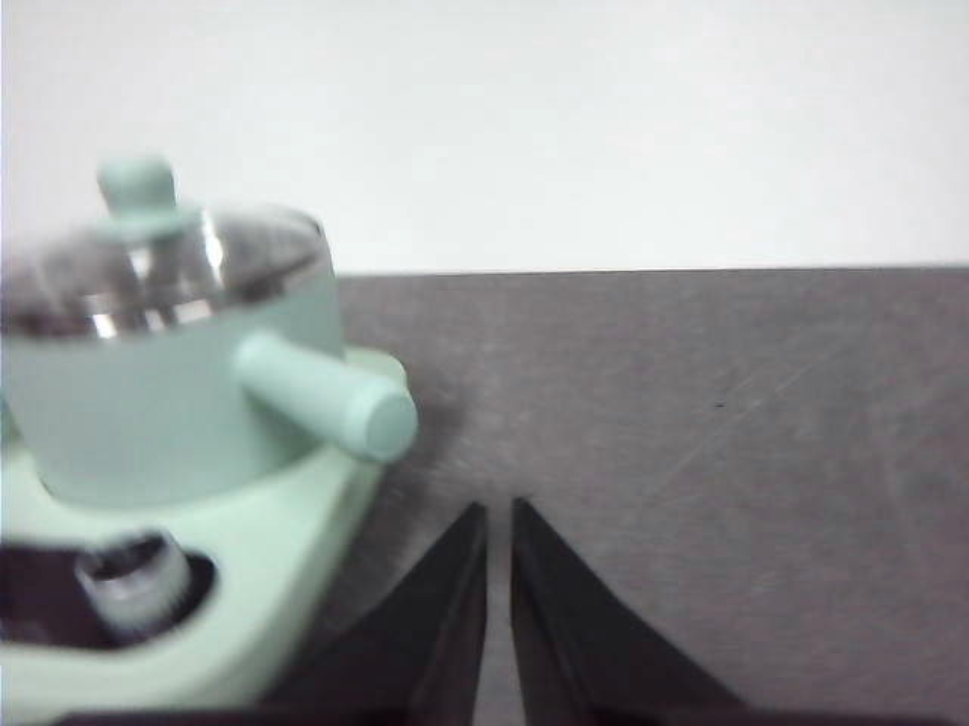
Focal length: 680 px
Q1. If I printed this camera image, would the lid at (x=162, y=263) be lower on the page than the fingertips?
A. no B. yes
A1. A.

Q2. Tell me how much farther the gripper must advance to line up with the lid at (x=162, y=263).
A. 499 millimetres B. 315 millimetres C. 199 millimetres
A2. C.

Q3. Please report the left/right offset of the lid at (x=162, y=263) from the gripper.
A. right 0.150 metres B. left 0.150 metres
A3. B.

